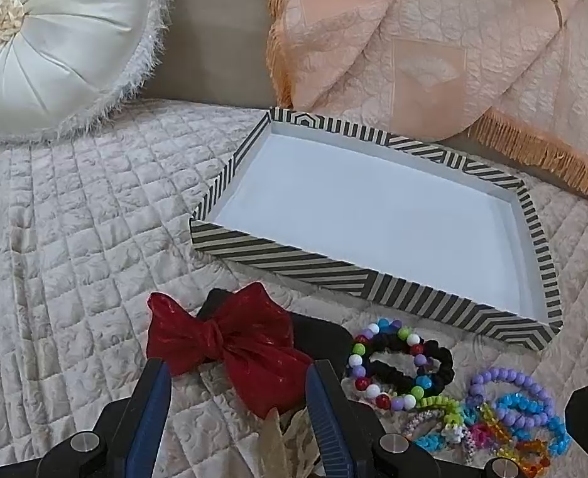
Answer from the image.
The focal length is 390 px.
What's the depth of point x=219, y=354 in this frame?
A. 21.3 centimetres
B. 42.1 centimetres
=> A
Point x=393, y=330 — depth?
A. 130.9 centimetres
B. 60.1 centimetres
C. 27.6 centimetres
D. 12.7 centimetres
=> C
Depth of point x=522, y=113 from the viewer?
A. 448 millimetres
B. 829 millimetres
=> A
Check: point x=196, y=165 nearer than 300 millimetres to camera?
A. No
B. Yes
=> A
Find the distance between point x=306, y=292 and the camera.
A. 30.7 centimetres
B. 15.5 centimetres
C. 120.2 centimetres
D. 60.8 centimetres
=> A
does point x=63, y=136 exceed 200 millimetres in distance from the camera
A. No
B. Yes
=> B
